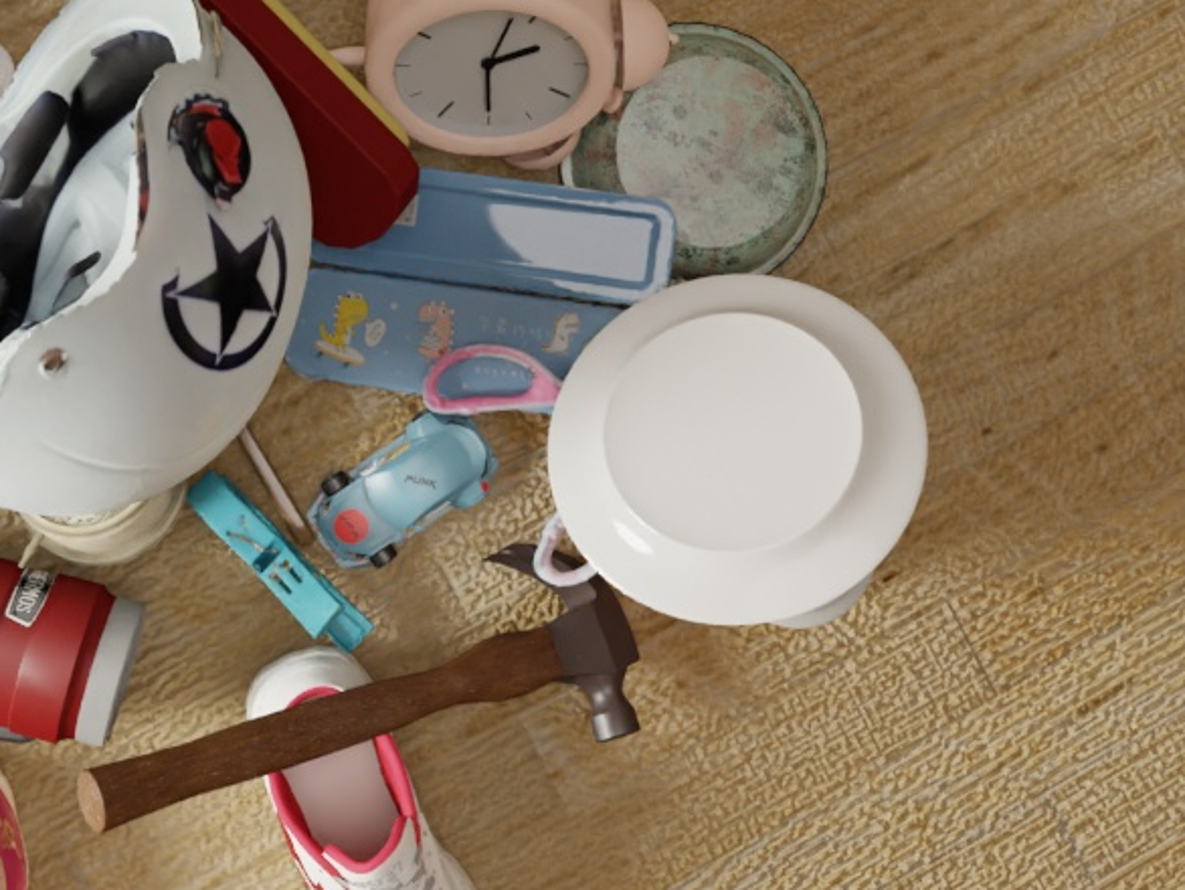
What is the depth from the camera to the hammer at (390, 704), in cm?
93.5
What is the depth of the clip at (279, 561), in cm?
99.8
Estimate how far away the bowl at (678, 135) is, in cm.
104.5
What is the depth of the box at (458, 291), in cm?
100.9
